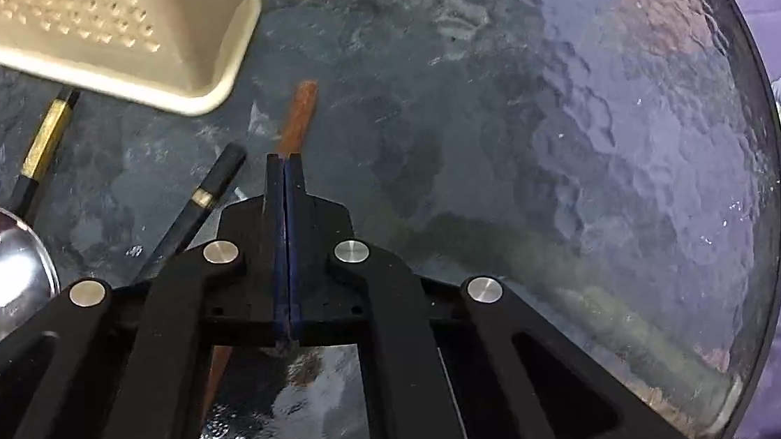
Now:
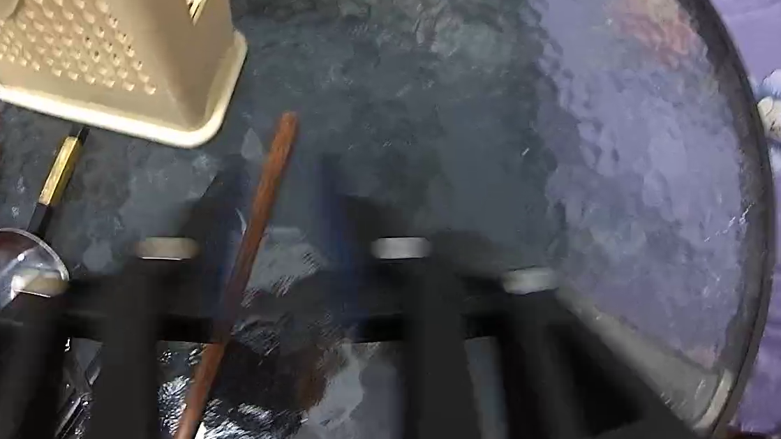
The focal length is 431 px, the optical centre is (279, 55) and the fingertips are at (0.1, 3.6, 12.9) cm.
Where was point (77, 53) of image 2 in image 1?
[69, 1]
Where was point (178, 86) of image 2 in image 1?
[185, 43]
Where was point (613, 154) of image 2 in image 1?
[617, 146]
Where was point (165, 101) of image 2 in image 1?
[169, 60]
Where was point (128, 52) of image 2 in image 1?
[130, 0]
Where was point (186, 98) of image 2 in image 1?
[193, 57]
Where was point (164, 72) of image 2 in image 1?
[170, 25]
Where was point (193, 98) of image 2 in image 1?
[201, 59]
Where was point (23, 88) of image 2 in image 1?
[8, 45]
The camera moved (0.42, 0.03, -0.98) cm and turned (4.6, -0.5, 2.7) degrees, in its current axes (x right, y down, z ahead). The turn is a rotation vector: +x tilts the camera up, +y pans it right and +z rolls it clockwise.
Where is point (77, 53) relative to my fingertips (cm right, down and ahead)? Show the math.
Same point in image 1: (69, 1)
Lens distortion: too large to triangulate
Depth by eye ≈ 14.3 cm
Right of the camera ≈ -7.3 cm
Down from the camera ≈ -0.1 cm
Offset = (right, down, depth) - fingertips = (-7.3, -0.1, 14.3) - (0.1, 3.6, 12.9) = (-7.4, -3.7, 1.4) cm
Between the fingers? no
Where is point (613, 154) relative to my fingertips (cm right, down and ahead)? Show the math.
Same point in image 1: (617, 146)
Lens distortion: too large to triangulate
Depth by eye ≈ 15.1 cm
Right of the camera ≈ 15.6 cm
Down from the camera ≈ 4.6 cm
Offset = (right, down, depth) - fingertips = (15.6, 4.6, 15.1) - (0.1, 3.6, 12.9) = (15.5, 1.0, 2.2) cm
Between the fingers? no
